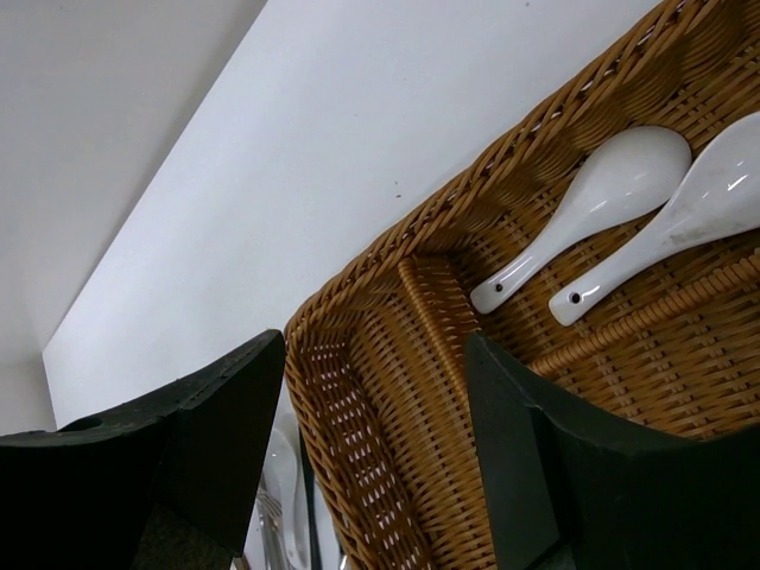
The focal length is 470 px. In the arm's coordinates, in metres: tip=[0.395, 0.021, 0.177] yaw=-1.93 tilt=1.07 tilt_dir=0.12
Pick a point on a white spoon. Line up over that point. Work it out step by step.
White spoon: at (629, 177)
Spot straight below the gripper: (554, 319)
Offset right in the image ≈ 0.046 m
Offset up in the image ≈ 0.071 m
Image right, in the arm's axes = (cos(yaw), sin(yaw)) = (cos(-1.93), sin(-1.93)) = (-0.352, -0.936)
Image up, in the arm's axes = (-sin(yaw), cos(yaw)) = (0.936, -0.352)
Move = offset right × image right + offset up × image up = 0.046 × (-0.352, -0.936) + 0.071 × (0.936, -0.352) = (0.050, -0.068) m
Target = tip + move = (0.395, 0.021) + (0.050, -0.068) = (0.445, -0.047) m
Distance to move = √(0.050² + (-0.068)²) = 0.084 m
Lined up before moving (within 0.02 m)? 0.084 ≥ 0.02, so no
